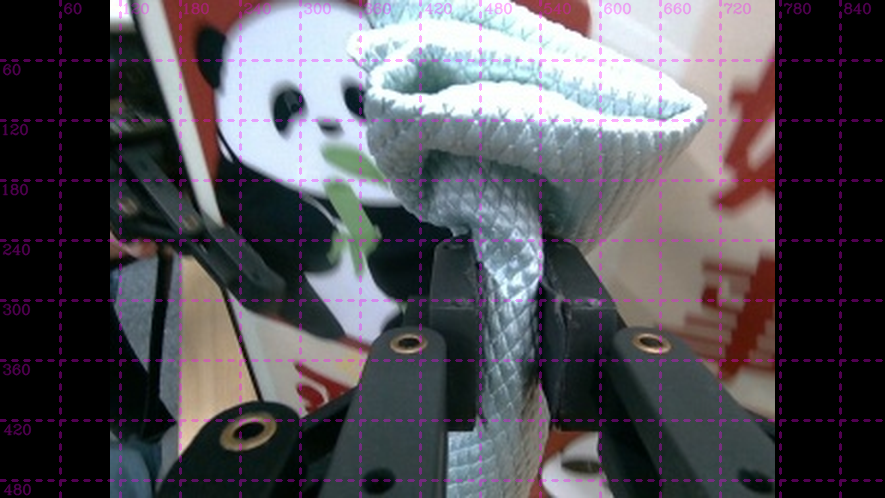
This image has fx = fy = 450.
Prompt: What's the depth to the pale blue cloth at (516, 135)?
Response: Approximately 7.4 cm.

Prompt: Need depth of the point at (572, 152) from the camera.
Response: Approximately 7.5 cm.

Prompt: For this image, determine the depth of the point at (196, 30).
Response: Approximately 14.8 cm.

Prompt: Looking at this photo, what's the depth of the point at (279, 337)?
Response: Approximately 21.6 cm.

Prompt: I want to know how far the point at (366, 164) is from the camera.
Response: Approximately 14.7 cm.

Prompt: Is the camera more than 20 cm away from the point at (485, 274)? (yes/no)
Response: No.

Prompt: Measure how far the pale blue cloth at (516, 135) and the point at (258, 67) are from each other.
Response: Approximately 10.7 cm.

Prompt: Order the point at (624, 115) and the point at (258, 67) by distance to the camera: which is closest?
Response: The point at (624, 115).

